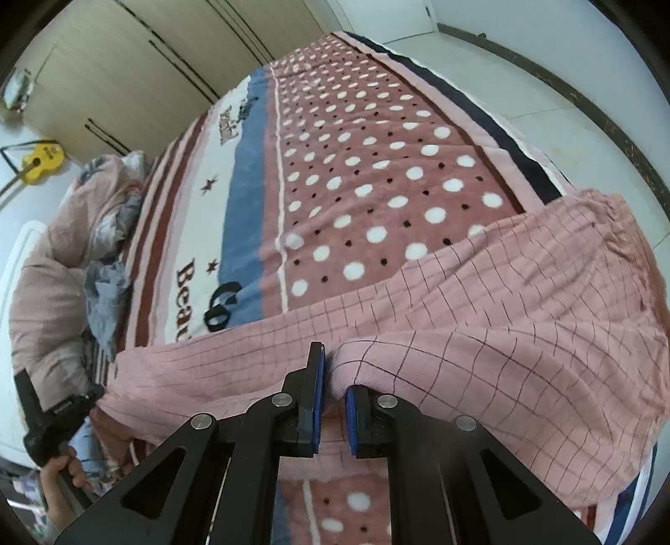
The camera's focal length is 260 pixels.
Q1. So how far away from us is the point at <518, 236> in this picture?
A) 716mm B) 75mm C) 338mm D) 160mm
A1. D) 160mm

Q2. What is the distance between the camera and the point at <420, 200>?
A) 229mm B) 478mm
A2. A) 229mm

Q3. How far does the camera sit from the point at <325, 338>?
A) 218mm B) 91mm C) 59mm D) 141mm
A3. A) 218mm

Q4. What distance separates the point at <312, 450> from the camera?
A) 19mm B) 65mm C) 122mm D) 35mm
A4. B) 65mm

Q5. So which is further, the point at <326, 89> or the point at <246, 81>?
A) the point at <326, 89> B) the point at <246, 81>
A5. B) the point at <246, 81>

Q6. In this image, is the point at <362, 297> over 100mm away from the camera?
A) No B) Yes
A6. B) Yes

